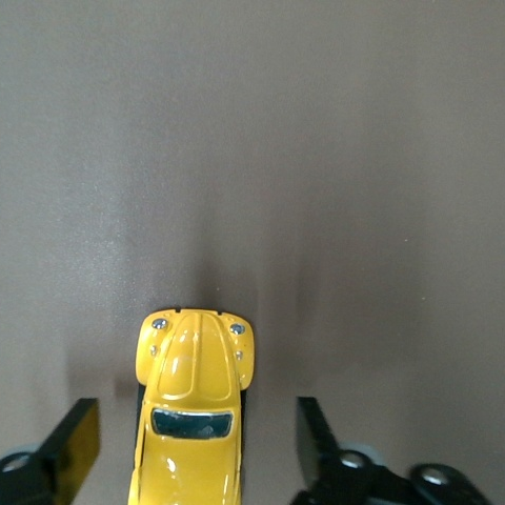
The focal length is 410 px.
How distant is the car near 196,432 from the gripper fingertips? About 0.02 m.
